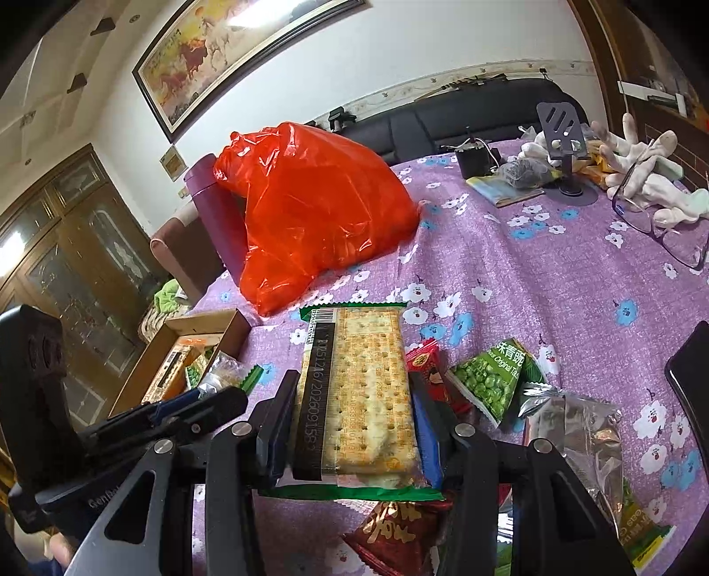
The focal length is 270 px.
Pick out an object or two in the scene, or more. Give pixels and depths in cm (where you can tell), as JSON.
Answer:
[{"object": "phone stand", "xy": [562, 142]}, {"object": "silver bag", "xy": [575, 430]}, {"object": "green pea bag", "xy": [491, 376], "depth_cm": 13.6}]

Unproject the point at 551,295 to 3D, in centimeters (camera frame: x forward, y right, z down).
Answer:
(17.6, 16.2, -0.9)

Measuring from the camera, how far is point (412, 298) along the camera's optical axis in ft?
0.77

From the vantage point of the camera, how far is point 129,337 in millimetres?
2331

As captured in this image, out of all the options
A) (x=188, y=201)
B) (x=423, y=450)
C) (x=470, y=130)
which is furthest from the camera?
(x=188, y=201)

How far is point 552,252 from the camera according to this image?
0.20 metres

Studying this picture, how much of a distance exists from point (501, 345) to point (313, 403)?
116mm

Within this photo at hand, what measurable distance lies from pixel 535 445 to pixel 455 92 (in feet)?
5.11

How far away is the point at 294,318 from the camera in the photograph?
30.9 centimetres

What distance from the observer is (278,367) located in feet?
0.85

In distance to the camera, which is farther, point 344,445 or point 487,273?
point 487,273

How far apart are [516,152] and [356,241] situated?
36.1 cm

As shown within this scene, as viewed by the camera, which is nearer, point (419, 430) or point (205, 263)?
point (419, 430)

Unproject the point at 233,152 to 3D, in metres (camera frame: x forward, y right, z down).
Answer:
(0.267, -0.139, -0.184)

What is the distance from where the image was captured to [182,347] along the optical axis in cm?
32.2

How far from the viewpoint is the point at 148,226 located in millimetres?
2530

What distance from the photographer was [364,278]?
299 mm

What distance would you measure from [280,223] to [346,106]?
1493 millimetres
